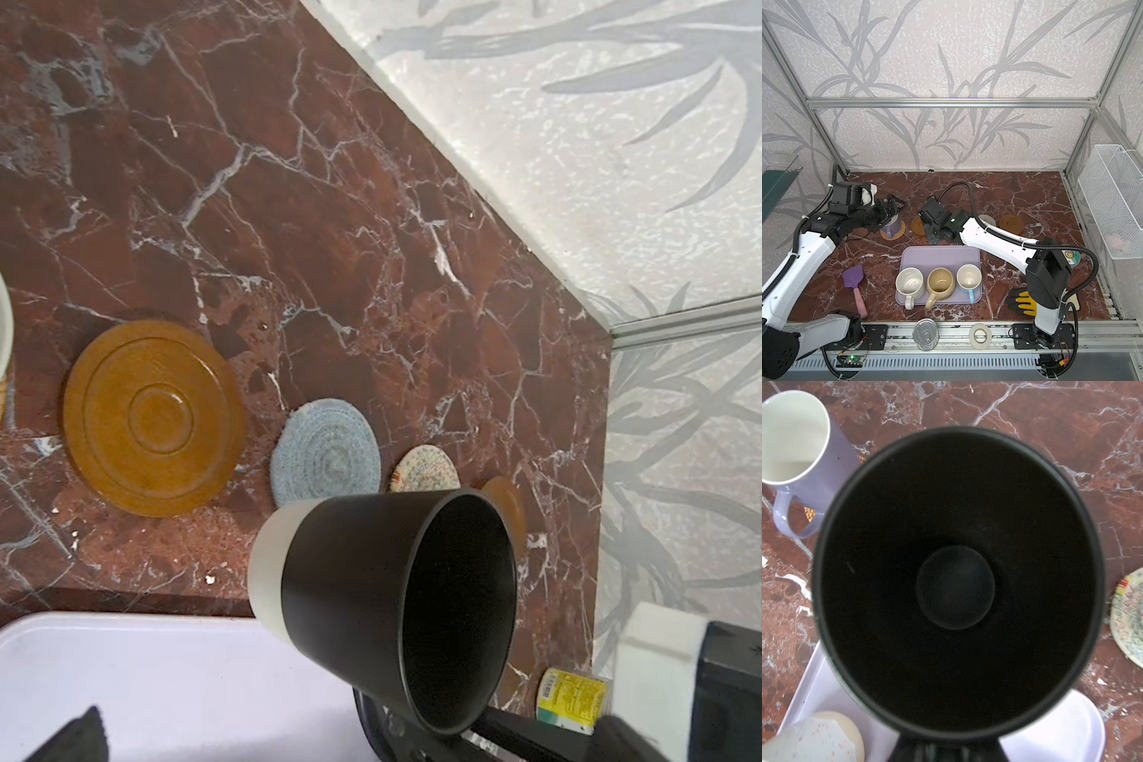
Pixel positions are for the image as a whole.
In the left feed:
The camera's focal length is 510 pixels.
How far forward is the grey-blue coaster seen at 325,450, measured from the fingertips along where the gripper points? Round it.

Around 12 inches

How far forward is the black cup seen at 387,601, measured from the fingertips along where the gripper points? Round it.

Around 3 inches

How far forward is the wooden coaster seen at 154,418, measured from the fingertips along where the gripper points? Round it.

Around 9 inches

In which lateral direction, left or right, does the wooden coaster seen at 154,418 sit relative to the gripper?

Left

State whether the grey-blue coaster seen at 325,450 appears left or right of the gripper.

Left

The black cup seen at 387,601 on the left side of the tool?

No

